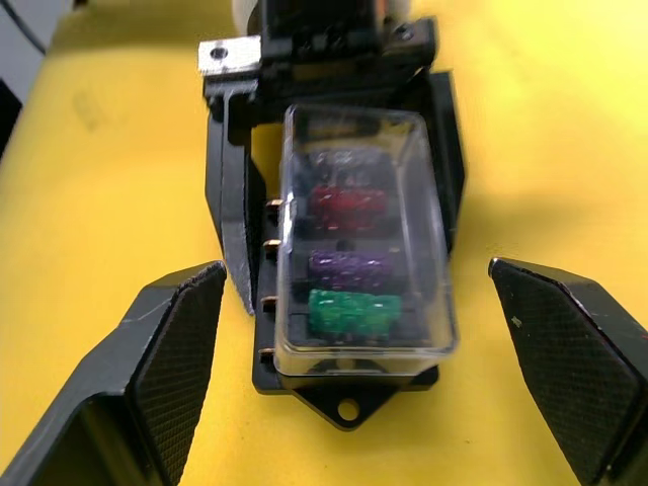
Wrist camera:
Let me know the depth of point [252, 278]. Roughly is fine.
Depth: 12 cm.
distance from camera to point [488, 39]? Roughly is fine.
Approximately 18 cm.
What's the range from the camera to point [290, 255]? Roughly is fine.
The depth is 10 cm.
Judging from the image, how far is point [252, 349] from point [290, 255]? Roughly is fine.
About 3 cm apart.
For this image, determine the depth of point [252, 349]. Roughly is fine.
It's 12 cm away.
Using depth, how far is point [325, 293] from point [488, 39]? Roughly is fine.
My estimate is 15 cm.
